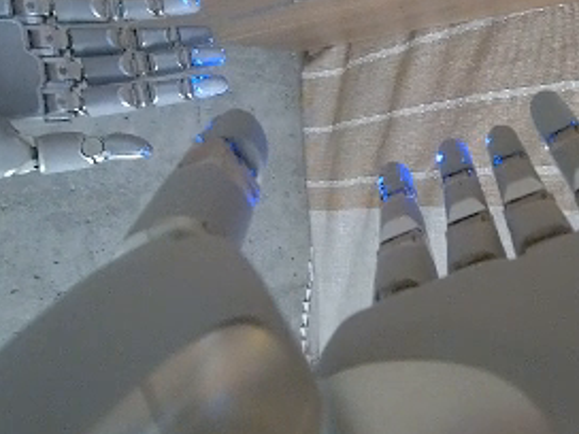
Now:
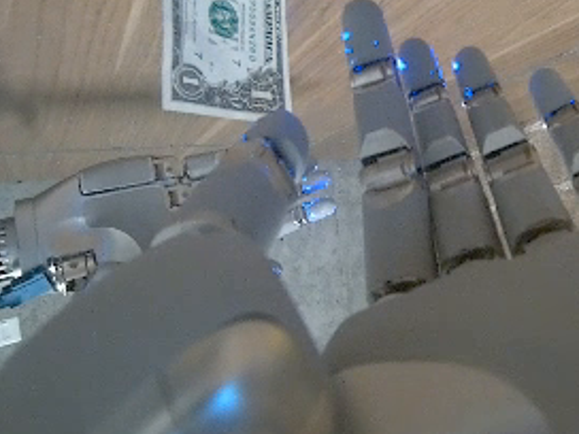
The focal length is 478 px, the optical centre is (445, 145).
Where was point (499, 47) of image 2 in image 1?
out of view
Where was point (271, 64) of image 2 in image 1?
out of view
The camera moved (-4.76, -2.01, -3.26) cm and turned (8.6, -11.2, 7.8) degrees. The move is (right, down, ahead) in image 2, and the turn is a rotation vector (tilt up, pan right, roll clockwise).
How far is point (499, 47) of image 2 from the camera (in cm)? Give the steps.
Same point in image 1: out of view, so can't triangulate
Depth by eye: about 42.1 cm
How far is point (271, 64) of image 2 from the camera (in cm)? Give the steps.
Same point in image 1: out of view, so can't triangulate
Depth by eye: about 22.8 cm
